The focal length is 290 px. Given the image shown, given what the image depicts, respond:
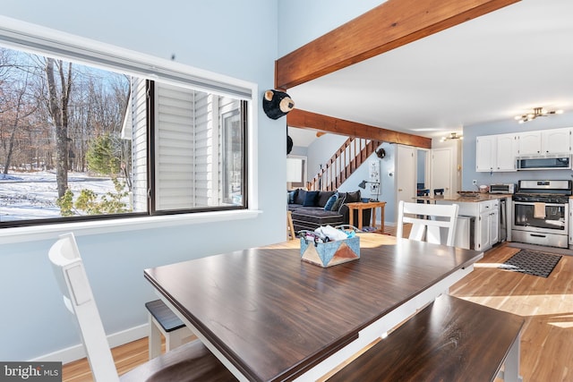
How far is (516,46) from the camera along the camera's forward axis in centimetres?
268

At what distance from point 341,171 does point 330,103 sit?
460 cm

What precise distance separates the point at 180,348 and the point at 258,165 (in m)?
1.83

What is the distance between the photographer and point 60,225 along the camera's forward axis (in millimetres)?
1779

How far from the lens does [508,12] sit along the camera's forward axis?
2156 mm

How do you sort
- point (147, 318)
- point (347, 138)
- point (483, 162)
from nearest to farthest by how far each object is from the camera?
point (147, 318) → point (483, 162) → point (347, 138)

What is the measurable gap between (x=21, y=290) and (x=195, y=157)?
155 centimetres

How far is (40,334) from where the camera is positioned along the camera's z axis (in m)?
1.78

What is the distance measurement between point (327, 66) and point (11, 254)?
247 centimetres

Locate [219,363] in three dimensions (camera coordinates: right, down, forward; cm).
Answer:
(-25, 64, 108)

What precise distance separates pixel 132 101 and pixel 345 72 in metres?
2.21

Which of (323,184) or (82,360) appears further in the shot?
(323,184)

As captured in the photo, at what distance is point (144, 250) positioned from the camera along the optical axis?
2.13 meters

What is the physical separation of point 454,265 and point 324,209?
5.11 m

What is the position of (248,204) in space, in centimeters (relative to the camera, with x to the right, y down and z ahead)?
(-37, 13, 284)

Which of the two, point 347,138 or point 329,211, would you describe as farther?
point 347,138

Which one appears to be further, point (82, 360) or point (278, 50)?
point (278, 50)

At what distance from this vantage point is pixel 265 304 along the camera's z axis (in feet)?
3.11

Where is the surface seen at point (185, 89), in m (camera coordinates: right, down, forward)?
(-0.93, -0.93, 2.67)

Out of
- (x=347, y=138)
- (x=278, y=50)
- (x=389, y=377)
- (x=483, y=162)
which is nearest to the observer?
(x=389, y=377)

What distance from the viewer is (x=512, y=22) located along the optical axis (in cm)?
230

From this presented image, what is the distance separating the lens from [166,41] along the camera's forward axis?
216 cm

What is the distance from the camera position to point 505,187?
5535 millimetres
